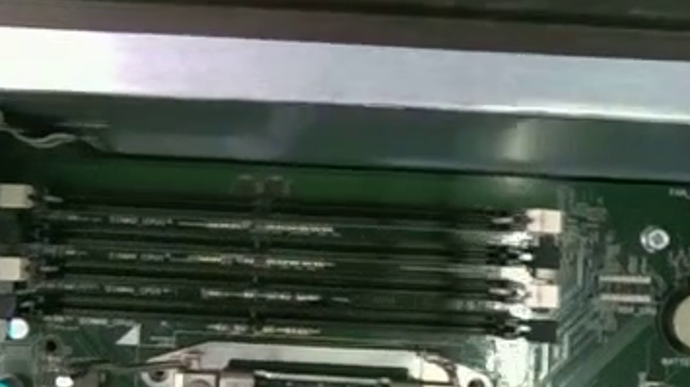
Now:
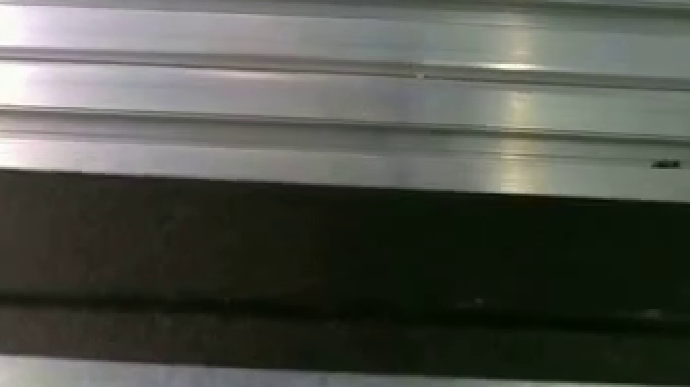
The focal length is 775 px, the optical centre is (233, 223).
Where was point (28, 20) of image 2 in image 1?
out of view
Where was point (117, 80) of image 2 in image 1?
out of view
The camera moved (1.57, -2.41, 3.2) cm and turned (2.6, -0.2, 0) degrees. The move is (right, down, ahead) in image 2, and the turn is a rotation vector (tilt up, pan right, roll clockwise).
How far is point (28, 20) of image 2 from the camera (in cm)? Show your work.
In image 1: out of view, so can't triangulate
Depth: about 23.0 cm
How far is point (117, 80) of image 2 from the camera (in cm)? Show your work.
In image 1: out of view, so can't triangulate
Depth: about 23.2 cm
